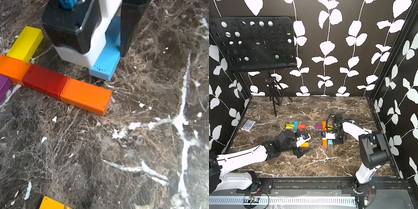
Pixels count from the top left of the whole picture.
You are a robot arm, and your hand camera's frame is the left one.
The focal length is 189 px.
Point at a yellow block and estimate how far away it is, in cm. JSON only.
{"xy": [24, 43], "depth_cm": 28.5}
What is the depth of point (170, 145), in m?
0.21
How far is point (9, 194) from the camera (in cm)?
21.2
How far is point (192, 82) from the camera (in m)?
0.24
